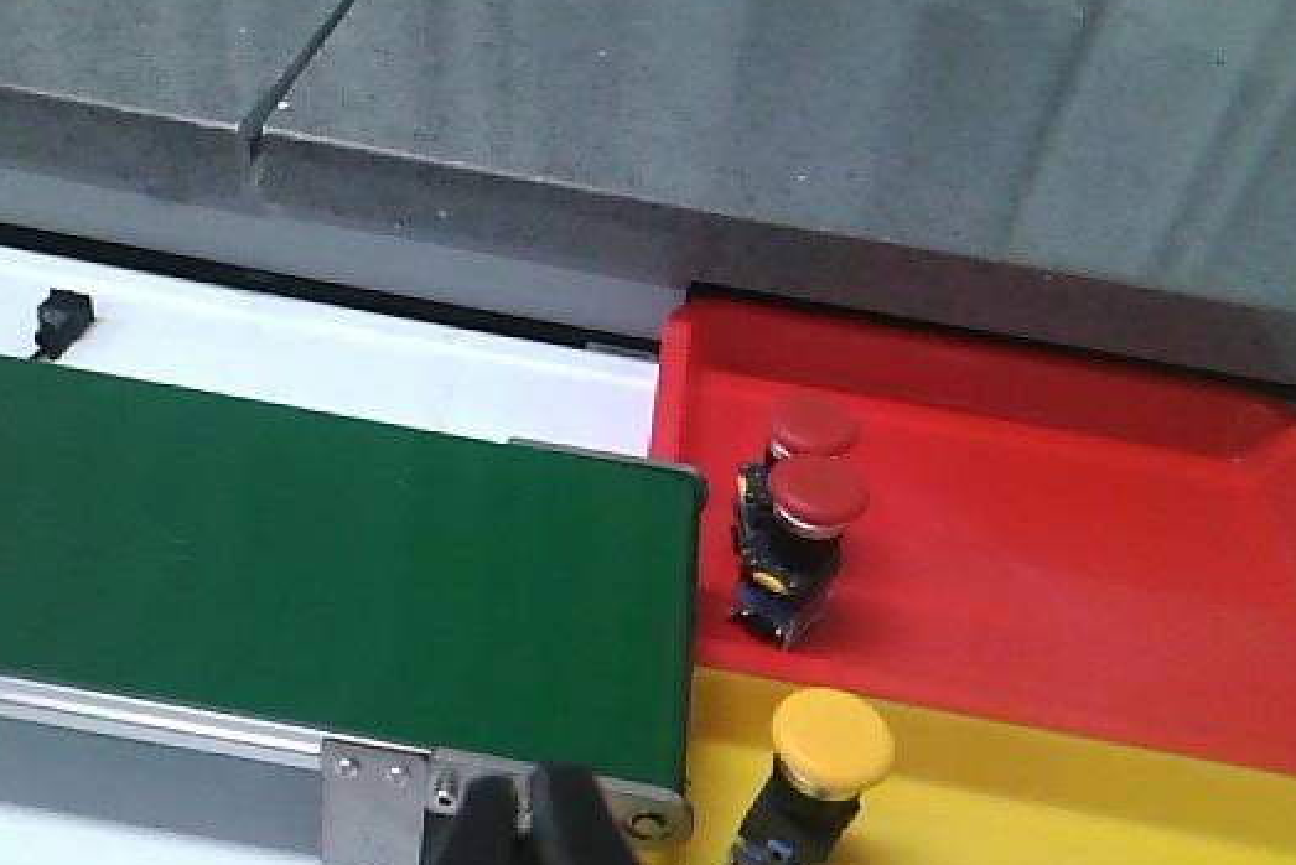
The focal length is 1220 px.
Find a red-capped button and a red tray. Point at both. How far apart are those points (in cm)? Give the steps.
Red-capped button: at (811, 425), depth ≈ 49.2 cm
Red tray: at (1086, 551), depth ≈ 56.8 cm
Offset in the image plane ≈ 15.3 cm
Depth offset = 56.8 - 49.2 = 7.6 cm
Straight-line distance = √(offset in the image plane² + depth offset²) = √(15.3² + 7.6²) = 17.1 cm
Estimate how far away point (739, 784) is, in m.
0.454
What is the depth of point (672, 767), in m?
0.371
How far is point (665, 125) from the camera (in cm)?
64.0
